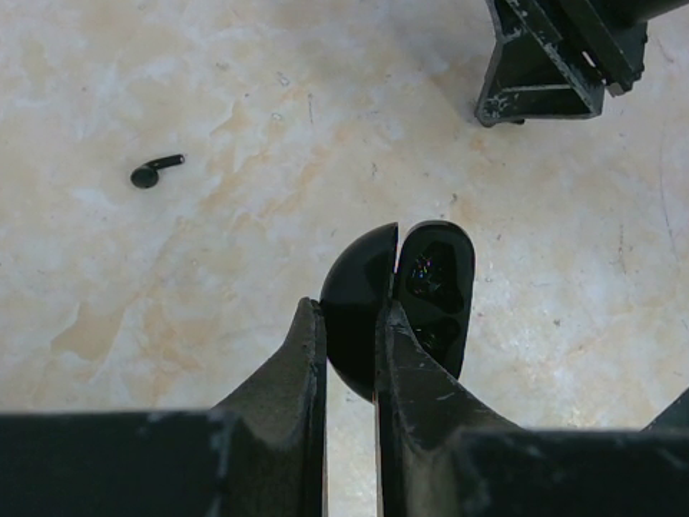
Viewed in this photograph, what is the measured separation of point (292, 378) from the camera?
3.75 inches

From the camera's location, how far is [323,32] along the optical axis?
1.173 ft

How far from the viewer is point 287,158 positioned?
0.343 meters

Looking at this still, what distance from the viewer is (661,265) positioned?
0.364 metres

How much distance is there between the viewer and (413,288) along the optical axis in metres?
0.148

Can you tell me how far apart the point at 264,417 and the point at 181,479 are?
44 mm

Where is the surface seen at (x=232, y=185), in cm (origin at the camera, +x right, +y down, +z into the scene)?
(-6.7, -4.4, 33.6)

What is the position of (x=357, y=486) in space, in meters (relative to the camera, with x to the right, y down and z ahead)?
(0.007, 0.130, 0.321)

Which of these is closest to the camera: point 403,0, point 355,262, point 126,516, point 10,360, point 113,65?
point 126,516

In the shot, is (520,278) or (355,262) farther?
(520,278)

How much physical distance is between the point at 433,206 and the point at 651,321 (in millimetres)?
161

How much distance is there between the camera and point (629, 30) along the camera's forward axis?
0.251 metres

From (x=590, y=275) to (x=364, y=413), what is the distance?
16.9cm

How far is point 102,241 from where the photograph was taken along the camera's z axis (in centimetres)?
32.2

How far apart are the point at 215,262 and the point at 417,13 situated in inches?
8.31

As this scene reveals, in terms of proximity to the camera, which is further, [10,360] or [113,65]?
[113,65]

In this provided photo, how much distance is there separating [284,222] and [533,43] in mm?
168

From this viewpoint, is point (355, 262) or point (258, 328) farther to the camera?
point (258, 328)

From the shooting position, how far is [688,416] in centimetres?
35.5

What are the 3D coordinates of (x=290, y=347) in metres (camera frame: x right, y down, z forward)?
(-0.011, 0.018, 0.112)

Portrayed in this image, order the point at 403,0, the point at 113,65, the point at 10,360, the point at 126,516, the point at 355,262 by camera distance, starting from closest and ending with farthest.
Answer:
the point at 126,516 < the point at 355,262 < the point at 10,360 < the point at 113,65 < the point at 403,0

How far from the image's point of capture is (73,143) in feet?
1.075

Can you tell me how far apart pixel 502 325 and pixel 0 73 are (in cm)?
33.7
